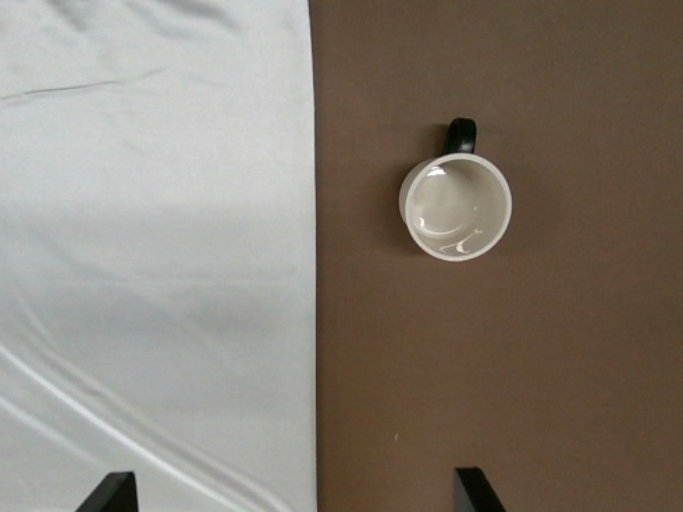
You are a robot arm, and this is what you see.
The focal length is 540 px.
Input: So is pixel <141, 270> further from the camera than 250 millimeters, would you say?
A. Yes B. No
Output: A
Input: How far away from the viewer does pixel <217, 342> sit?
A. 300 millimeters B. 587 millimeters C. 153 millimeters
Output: B
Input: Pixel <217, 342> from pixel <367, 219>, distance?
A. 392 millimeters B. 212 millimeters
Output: B
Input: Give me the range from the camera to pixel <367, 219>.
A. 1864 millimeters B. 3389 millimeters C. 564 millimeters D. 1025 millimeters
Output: C
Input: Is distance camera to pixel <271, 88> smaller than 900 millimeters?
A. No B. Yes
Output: B
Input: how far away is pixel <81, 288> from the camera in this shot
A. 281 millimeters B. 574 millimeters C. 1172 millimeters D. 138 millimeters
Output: B
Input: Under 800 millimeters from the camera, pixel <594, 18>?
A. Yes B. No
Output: A
